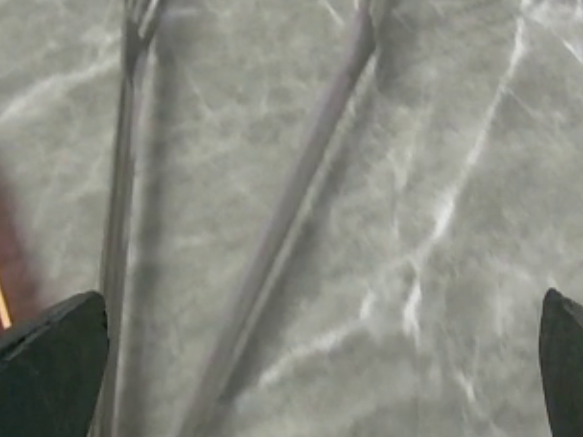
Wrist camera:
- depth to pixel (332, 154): 0.306 m
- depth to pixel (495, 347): 0.250 m
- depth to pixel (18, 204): 0.317 m
